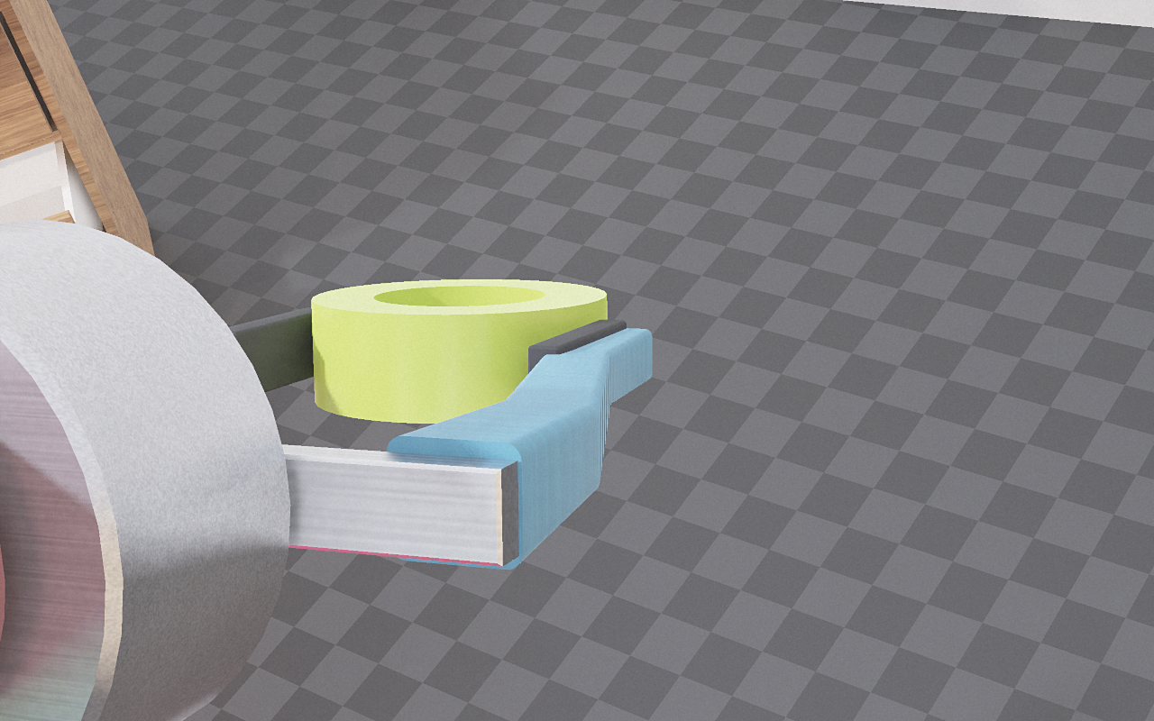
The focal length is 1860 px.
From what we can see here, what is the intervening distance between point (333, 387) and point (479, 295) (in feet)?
0.14

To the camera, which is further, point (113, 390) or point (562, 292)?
point (562, 292)

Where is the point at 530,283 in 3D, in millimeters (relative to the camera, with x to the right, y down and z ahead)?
(-9, -15, 364)

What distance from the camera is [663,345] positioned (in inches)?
74.24

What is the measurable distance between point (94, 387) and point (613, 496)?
1.56 meters

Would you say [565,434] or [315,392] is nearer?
[565,434]

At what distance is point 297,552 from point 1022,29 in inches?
41.20

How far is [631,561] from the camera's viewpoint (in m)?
1.68

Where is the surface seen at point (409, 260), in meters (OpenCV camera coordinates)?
(-0.187, -0.113, 2.082)

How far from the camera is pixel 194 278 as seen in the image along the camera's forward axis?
214.3 centimetres

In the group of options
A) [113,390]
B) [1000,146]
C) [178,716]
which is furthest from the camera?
[1000,146]

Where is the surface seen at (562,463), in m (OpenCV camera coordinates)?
(-0.002, 0.013, 0.234)

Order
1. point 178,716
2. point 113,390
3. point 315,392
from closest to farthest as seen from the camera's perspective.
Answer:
point 113,390
point 178,716
point 315,392

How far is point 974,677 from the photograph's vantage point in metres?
1.50

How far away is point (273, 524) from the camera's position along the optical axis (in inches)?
8.55

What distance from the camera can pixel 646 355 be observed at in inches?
12.99

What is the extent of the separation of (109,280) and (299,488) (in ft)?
0.11

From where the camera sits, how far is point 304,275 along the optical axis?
6.898ft

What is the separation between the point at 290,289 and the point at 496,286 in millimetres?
1756

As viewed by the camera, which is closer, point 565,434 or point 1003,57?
point 565,434

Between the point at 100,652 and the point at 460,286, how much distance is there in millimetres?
179

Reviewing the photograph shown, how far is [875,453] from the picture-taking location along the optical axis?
1712 mm

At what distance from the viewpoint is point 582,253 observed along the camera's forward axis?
202.5 cm
